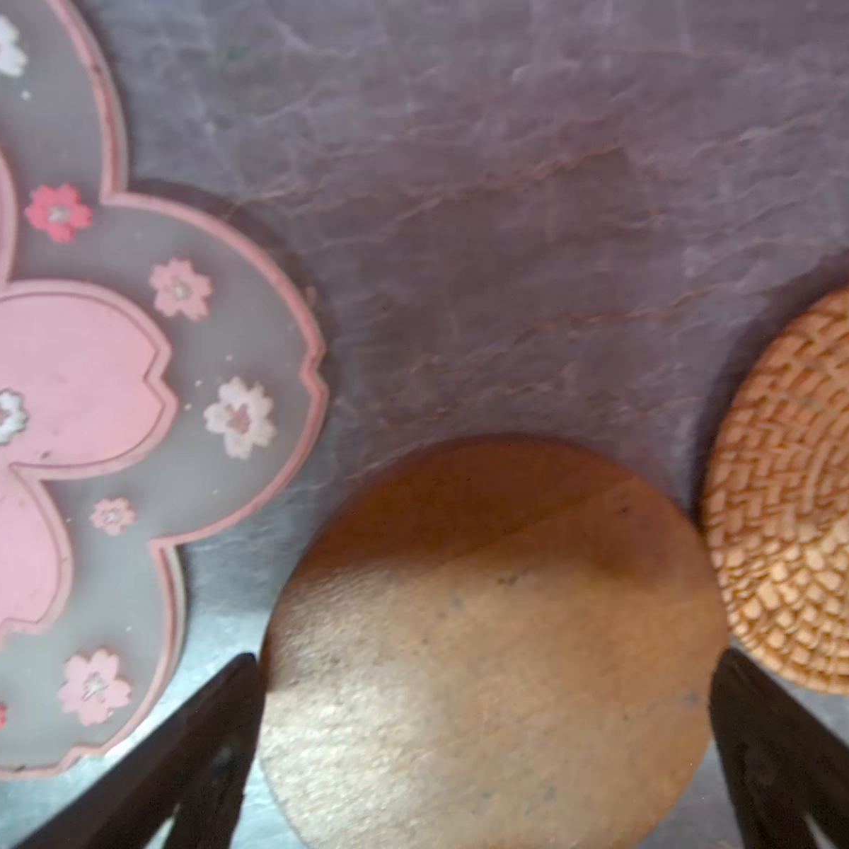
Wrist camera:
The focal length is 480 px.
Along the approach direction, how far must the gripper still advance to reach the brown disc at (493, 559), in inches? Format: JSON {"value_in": 0.7}
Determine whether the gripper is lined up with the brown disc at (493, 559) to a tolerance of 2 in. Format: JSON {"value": true}
